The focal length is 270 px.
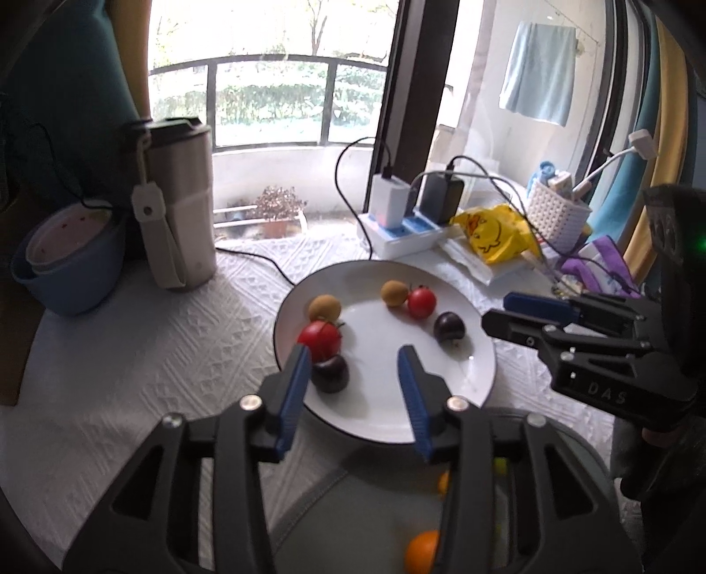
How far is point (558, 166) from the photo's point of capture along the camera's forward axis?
104.8 centimetres

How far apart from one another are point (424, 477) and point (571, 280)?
1.173 ft

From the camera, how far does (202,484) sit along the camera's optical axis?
0.117 meters

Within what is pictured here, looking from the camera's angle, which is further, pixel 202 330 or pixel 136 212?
pixel 202 330

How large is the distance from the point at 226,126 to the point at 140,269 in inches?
61.50

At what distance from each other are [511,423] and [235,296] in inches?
9.67

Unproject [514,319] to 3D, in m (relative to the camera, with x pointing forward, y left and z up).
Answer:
(0.141, -0.099, -0.021)

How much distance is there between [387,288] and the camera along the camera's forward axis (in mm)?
247

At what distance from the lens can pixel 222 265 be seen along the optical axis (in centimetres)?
27.9

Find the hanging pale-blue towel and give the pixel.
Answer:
(538, 73)

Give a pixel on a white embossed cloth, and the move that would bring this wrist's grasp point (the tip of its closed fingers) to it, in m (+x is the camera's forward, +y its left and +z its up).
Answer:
(132,353), offset (0.042, 0.190, -0.025)

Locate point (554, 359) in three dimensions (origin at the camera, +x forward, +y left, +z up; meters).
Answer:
(0.098, -0.097, -0.035)

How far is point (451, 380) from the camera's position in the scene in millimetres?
199

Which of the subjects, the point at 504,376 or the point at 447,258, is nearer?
the point at 504,376

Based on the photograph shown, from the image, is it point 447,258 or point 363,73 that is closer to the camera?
point 447,258

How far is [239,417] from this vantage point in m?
0.070

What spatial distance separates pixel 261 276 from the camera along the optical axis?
274 millimetres

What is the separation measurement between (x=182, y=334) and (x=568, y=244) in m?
0.559

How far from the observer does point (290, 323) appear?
0.203 m
